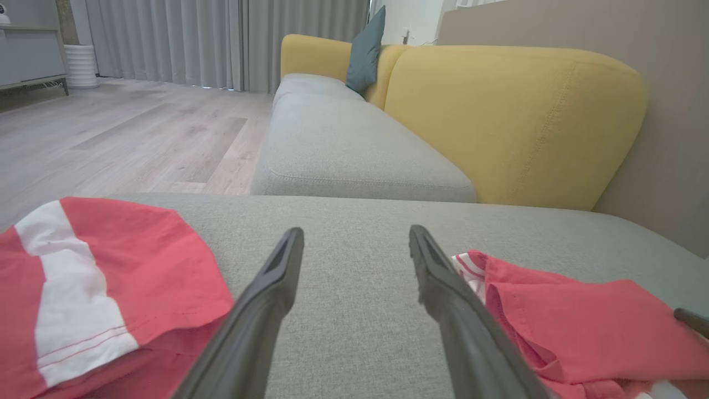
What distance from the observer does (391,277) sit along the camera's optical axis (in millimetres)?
278

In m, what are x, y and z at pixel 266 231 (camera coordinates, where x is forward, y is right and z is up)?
(0.322, -0.106, -0.024)

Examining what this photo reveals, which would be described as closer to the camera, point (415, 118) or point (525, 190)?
point (525, 190)

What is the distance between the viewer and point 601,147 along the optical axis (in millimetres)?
608

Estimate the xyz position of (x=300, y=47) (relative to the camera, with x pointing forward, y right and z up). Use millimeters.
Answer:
(2443, -500, 1498)

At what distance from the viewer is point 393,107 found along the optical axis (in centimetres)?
140.8

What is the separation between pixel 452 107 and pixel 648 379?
86.1 cm

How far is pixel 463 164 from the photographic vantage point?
2.687 feet

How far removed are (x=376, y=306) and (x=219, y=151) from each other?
1540 mm

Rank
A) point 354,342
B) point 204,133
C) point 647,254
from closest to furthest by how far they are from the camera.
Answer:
point 354,342 < point 647,254 < point 204,133

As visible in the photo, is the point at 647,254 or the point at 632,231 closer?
the point at 647,254

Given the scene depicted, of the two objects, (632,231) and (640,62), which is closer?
(632,231)

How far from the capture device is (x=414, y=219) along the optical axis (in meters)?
0.400

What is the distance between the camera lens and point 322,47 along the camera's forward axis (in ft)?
7.954

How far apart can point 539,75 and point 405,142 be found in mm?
371

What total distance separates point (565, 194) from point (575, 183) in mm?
35

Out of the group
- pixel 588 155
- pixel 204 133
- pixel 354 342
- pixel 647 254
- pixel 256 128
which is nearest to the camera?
pixel 354 342

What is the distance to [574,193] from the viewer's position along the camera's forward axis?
0.667 m

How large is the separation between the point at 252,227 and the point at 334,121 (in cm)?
64.2

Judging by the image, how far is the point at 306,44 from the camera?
242.7cm

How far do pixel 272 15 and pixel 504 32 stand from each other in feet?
9.287

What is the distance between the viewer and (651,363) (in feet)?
0.600

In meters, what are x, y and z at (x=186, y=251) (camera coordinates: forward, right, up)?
(0.249, -0.156, -0.037)
